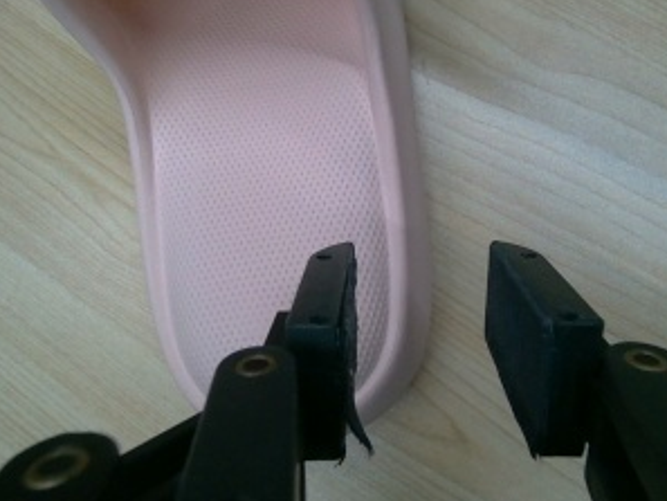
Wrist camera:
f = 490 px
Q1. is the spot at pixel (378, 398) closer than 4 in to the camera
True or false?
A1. false

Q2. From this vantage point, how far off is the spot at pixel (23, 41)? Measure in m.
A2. 0.209 m

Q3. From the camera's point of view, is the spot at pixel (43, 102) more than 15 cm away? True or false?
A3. true

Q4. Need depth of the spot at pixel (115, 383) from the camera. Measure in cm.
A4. 18.2 cm

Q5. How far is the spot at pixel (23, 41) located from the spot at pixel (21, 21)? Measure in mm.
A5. 9 mm

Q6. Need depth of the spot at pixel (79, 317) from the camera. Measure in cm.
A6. 18.8 cm

